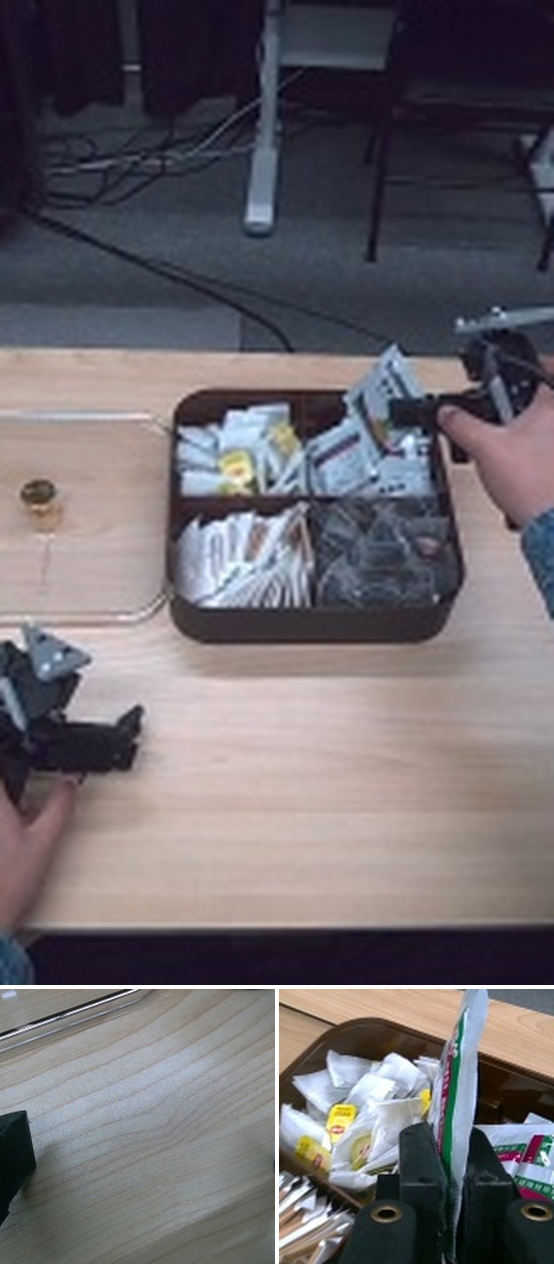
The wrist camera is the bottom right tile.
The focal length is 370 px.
* **real distance the spot at pixel x=454, y=1106 to the spot at pixel x=307, y=1235 (centimeters):** 15.8
* **est. distance the spot at pixel x=546, y=1101 to the spot at pixel x=337, y=1243 (centimeters):** 15.6
* **closest between the spot at pixel x=307, y=1235 and the spot at pixel x=454, y=1106:** spot at pixel x=454, y=1106
* **the spot at pixel x=522, y=1256 camera distance (centimeters):** 6.3
* **farther of the spot at pixel x=337, y=1243 and the spot at pixel x=342, y=1144:** spot at pixel x=342, y=1144
* **the spot at pixel x=522, y=1256 ↔ the spot at pixel x=315, y=1257 distance (centimeters):** 16.5
* **closer one (the spot at pixel x=546, y=1101, the spot at pixel x=315, y=1257):** spot at pixel x=315, y=1257
